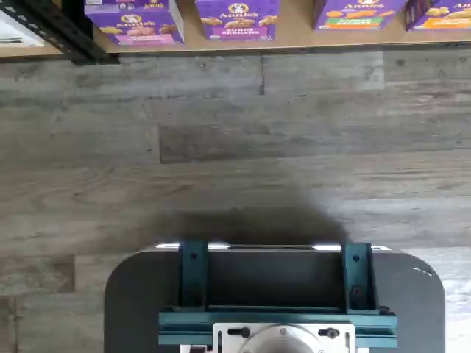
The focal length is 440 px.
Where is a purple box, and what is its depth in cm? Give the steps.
Location: (136, 22)
Edges: (93, 23), (176, 23)
Size in the image = 176 - 93 = 83 px
Physical size ≈ 14.0 cm
Distance = focal length · physical size / size in the image = 440 · 14.0 / 83 = 74.2 cm
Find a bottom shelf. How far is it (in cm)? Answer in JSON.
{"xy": [294, 37], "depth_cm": 92.1}
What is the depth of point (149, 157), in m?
0.993
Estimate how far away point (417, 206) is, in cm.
97.6
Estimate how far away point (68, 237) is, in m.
0.997
